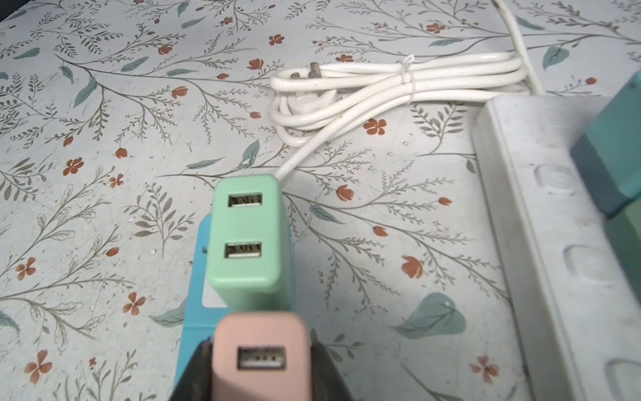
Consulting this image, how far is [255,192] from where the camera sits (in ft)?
0.37

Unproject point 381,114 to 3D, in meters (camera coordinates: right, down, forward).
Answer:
(0.044, -0.062, 0.245)

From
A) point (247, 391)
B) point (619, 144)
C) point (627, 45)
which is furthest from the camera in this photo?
point (627, 45)

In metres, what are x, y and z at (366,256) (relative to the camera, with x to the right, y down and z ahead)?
(0.024, 0.029, 0.185)

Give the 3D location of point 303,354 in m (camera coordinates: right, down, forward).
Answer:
(-0.005, 0.037, 0.082)

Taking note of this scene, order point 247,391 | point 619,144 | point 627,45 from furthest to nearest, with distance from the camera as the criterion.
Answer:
point 627,45 > point 619,144 > point 247,391

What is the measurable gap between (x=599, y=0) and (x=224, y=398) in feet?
1.37

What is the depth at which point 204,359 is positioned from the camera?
8.2cm

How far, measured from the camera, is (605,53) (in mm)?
279

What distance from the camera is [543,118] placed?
19.9 cm

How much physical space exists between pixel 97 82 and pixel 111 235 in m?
0.17

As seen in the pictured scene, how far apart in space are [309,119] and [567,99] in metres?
0.15

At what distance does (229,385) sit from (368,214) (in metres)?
0.14

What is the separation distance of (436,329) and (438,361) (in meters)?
0.01

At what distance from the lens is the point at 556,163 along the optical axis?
0.18 metres

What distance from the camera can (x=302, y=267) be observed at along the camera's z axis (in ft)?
0.59

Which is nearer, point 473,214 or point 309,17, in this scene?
point 473,214

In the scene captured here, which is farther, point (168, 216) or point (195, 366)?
point (168, 216)

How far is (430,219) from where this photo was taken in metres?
0.20

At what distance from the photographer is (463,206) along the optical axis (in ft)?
0.67

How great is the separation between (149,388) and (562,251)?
19.9 cm

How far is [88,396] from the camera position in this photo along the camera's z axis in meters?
0.14

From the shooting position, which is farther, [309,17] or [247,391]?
[309,17]
